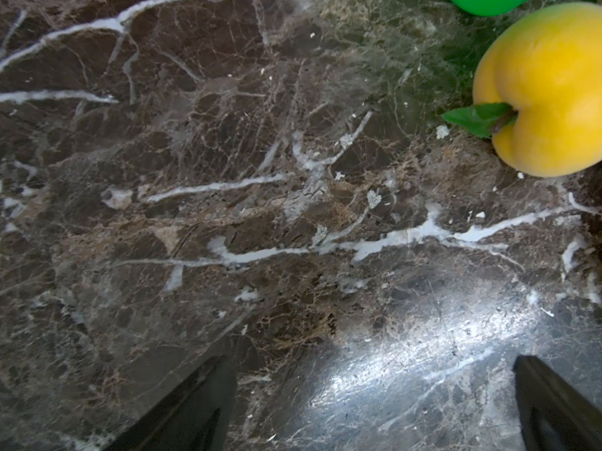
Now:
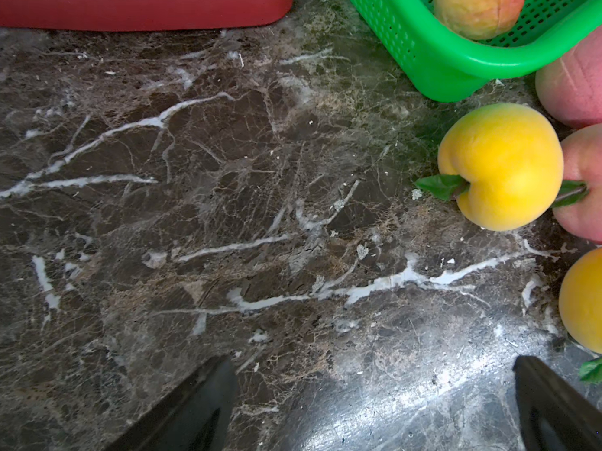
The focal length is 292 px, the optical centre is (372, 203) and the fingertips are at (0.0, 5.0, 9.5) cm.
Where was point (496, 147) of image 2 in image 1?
[566, 56]
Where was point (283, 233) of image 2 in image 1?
[276, 172]
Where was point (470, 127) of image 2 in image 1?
[528, 31]
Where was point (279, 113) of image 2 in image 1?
[273, 21]
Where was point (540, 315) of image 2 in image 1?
[582, 281]
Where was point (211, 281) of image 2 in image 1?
[188, 227]
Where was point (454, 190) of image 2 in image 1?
[494, 123]
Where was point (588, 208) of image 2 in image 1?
out of view
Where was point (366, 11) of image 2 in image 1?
out of view
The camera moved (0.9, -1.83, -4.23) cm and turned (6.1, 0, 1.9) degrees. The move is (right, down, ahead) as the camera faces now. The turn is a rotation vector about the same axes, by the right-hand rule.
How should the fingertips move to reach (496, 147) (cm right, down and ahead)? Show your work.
Match in image 1: (566, 56)
Lens distortion: small
With the camera's turn undone = (566, 56) rotated by (-6.1, 0, -1.9) degrees = (553, 87)
Parallax in y = 87 − 147 = -60 px
Pixels from centre = 87 − 203 = -116 px
Depth = (focal length × move down − pixels from centre × move ahead) ÷ parallax = (292 × (-1.83) − (-116) × (-4.23)) ÷ (-60) = (-534.36 − 490.68) ÷ (-60) = -1025.04 ÷ (-60) = 17.1 cm
Right of the camera ≈ 7.2 cm
Down from the camera ≈ -3.0 cm
Offset = (right, down, depth) − fingertips = (7.2, -3.0, 17.1) − (0.0, 5.0, 9.5) = (7.2, -8.0, 7.6) cm
Is that point where the fingertips would close? no
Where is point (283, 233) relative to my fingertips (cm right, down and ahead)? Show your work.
Match in image 1: (276, 172)
Lens distortion: small, but non-square pixels can throw off triangulation
Depth ≈ 22.5 cm
Right of the camera = (x − centre x) × depth ÷ focal length = (283 − 372) × 22.5 ÷ 292 = -6.9 cm
Down from the camera = (y − centre y) × depth ÷ focal length = (233 − 203) × 22.5 ÷ 292 = 2.3 cm
Offset = (right, down, depth) − fingertips = (-6.9, 2.3, 22.5) − (0.0, 5.0, 9.5) = (-6.9, -2.7, 13.0) cm
Is that point where the fingertips would close? no
